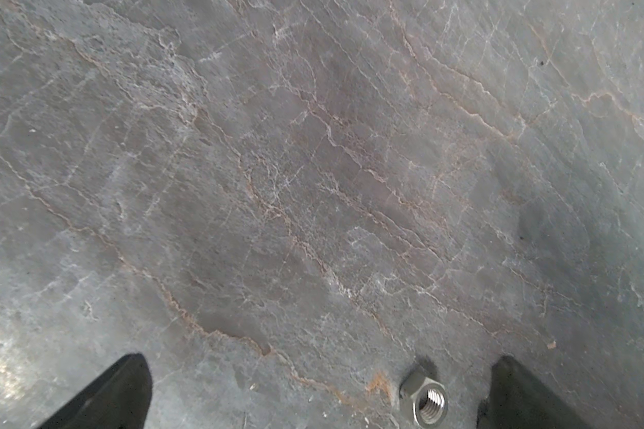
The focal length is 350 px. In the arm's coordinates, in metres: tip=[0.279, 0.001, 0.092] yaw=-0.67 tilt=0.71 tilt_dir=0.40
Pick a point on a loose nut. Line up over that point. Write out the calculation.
Loose nut: pixel (424, 400)
Spot straight below the gripper: (249, 313)
Gap right in the picture ≈ 0.099 m
Gap up in the picture ≈ -0.051 m
Picture right, in the arm's axes = (cos(yaw), sin(yaw)) = (cos(-0.67), sin(-0.67)) = (0.784, -0.621)
Picture up, in the arm's axes = (-sin(yaw), cos(yaw)) = (0.621, 0.784)
Move = gap right · picture right + gap up · picture up = 0.099 · (0.784, -0.621) + (-0.051) · (0.621, 0.784) = (0.046, -0.101) m
Goal = tip + move = (0.279, 0.001) + (0.046, -0.101) = (0.325, -0.100) m
Distance to move = √(0.046² + (-0.101)²) = 0.111 m
Lined up already (within 0.02 m)? 0.111 ≥ 0.02, so no
